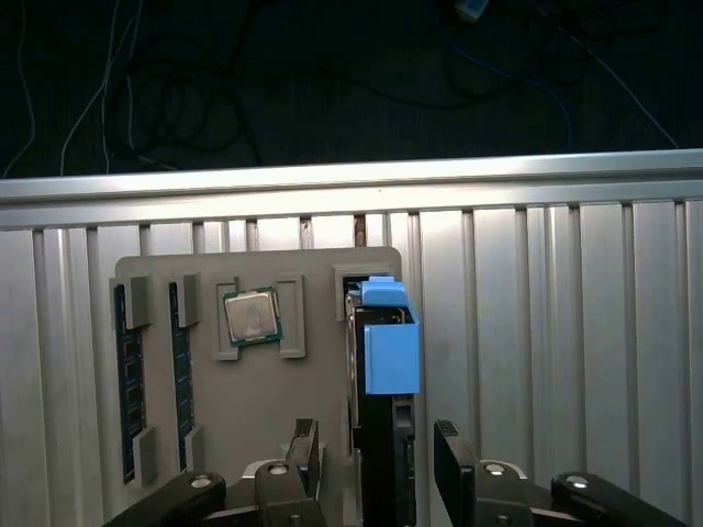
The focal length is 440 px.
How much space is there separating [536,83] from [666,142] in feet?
1.236

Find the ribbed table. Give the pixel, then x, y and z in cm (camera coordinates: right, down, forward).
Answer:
(571,331), at (16.4, 4.6, 32.2)

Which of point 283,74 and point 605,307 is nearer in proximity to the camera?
point 605,307

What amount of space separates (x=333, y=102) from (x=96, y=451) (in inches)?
39.59

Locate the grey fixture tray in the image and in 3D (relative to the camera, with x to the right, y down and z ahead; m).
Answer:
[320, 276], at (-0.023, 0.005, 0.313)

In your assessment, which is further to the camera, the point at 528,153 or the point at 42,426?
the point at 528,153

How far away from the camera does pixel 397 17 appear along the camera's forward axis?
44.33 inches

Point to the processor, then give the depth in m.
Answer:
(250,316), 0.301 m

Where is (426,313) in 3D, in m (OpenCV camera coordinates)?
(0.056, 0.033, 0.322)

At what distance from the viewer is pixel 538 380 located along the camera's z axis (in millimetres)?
323

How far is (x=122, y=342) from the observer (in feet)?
0.952

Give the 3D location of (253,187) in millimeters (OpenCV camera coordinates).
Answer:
(-72, -60, 319)

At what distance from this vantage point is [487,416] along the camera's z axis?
1.060 feet

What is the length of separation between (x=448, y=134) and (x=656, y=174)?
86.8 cm

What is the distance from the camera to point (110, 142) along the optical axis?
1.161m

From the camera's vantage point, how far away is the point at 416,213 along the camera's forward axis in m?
0.322

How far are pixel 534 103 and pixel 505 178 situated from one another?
0.967 m

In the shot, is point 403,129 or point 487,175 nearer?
point 487,175

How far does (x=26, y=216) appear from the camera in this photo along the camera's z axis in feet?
1.047

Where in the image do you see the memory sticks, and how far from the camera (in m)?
(124, 374), 0.290 m

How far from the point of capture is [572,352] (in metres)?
0.322
